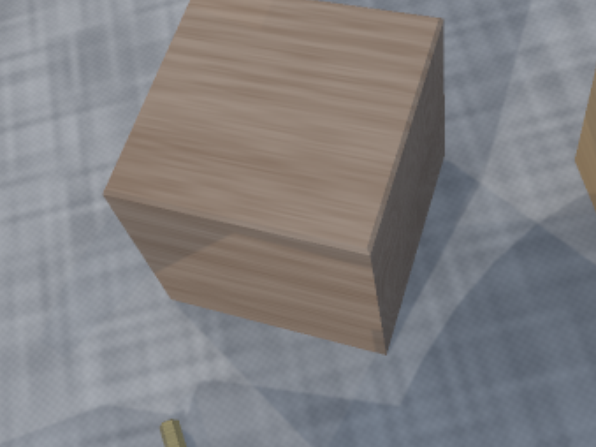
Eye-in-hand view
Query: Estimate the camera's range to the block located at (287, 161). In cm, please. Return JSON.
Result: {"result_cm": 12.1}
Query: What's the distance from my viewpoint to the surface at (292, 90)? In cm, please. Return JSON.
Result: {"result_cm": 12.6}
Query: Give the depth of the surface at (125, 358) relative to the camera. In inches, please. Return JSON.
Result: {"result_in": 6.0}
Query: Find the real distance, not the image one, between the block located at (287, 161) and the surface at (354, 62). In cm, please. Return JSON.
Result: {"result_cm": 1.7}
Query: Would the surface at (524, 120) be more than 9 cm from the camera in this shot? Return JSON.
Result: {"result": true}
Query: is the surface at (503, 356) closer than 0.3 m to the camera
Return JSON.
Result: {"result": true}
